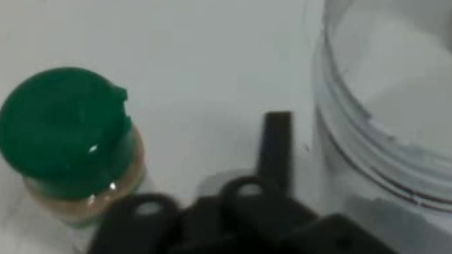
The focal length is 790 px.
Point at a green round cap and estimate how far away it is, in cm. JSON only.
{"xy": [63, 130], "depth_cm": 23.0}
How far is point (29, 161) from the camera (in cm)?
22.6
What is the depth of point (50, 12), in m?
0.376
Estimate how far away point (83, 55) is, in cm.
36.3
